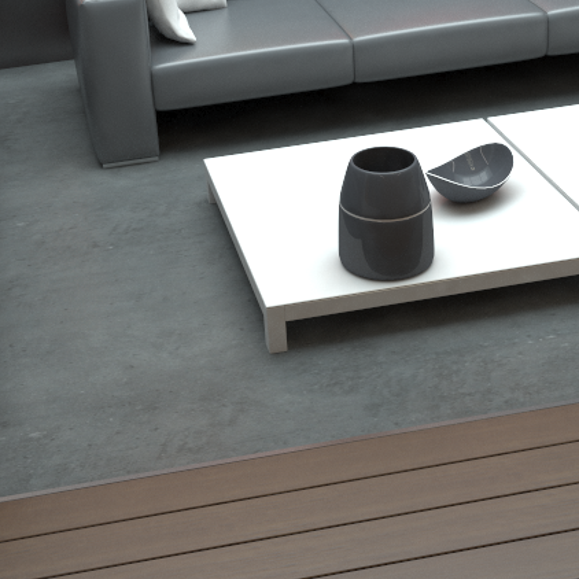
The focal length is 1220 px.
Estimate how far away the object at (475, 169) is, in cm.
372.3
